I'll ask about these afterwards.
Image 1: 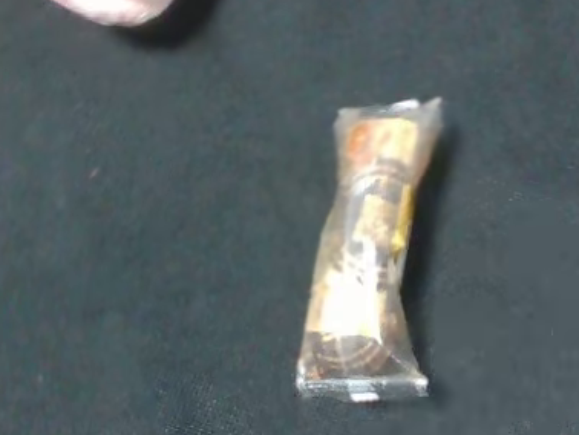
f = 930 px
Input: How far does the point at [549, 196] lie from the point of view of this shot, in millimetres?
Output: 424 millimetres
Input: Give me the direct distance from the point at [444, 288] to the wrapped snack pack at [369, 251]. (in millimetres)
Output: 49 millimetres
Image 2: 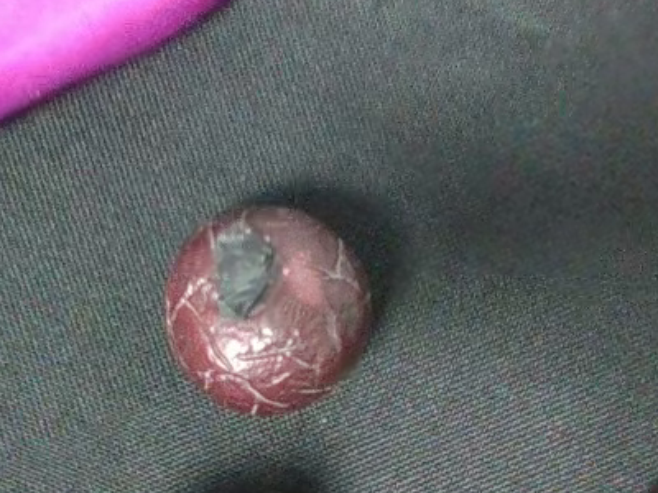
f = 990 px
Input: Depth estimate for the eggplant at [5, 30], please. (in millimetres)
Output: 274 millimetres
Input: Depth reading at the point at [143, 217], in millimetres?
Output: 306 millimetres
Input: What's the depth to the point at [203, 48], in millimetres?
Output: 314 millimetres
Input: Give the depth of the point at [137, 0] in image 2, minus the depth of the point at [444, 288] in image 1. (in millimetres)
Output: -127 millimetres
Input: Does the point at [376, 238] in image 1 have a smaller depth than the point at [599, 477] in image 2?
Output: no
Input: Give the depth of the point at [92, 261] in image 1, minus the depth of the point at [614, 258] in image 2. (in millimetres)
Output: 104 millimetres
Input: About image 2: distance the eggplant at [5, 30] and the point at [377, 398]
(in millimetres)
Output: 151 millimetres
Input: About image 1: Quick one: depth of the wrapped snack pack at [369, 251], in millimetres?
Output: 384 millimetres
